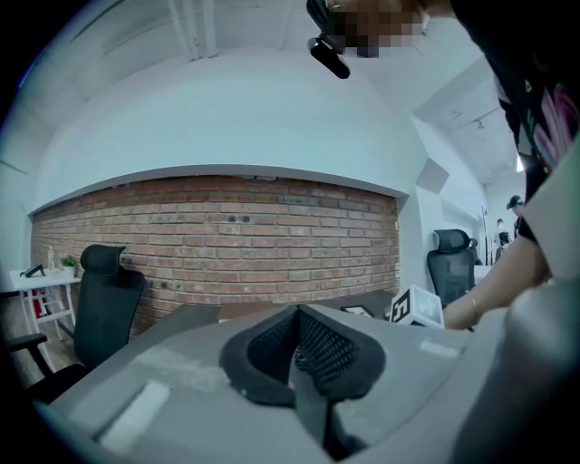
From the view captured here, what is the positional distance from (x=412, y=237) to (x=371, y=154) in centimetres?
63.4

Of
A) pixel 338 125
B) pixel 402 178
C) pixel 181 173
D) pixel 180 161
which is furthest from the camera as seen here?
pixel 402 178

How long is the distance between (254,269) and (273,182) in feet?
1.550

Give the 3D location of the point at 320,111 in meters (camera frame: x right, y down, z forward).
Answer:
(0.170, -0.781, 0.673)

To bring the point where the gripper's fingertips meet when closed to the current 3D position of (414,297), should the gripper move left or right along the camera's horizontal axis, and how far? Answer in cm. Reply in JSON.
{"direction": "right", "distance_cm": 17.2}

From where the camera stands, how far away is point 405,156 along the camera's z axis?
770 mm

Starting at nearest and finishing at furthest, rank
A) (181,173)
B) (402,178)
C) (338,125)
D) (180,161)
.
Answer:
(180,161)
(181,173)
(338,125)
(402,178)

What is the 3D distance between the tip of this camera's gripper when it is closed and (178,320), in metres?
0.618

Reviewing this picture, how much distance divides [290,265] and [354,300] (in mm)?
413

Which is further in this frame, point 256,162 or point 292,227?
point 292,227

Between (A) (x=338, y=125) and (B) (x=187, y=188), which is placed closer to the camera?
(B) (x=187, y=188)

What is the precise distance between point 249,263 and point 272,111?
83.8 cm

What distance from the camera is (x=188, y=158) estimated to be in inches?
19.60

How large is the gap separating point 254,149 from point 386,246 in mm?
1004

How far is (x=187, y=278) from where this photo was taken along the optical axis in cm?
57.2

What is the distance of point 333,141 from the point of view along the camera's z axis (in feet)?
2.185

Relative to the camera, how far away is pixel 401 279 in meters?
0.828

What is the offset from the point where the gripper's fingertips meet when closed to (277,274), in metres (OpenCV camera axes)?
(-0.087, 0.146, 0.566)

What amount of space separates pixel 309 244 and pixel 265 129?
0.650 m

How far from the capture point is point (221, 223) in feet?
2.098

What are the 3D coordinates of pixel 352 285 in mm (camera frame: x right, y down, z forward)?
(355, 308, 760)

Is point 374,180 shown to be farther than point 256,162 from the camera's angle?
Yes

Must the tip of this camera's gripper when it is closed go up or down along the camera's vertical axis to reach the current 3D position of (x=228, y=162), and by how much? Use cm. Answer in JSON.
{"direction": "up", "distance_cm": 38.1}

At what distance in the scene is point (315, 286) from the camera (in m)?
0.712

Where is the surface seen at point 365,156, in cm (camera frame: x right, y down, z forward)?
(44.4, -48.4, 71.1)

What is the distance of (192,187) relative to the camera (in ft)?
2.023

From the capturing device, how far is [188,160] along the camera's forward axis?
0.497 metres
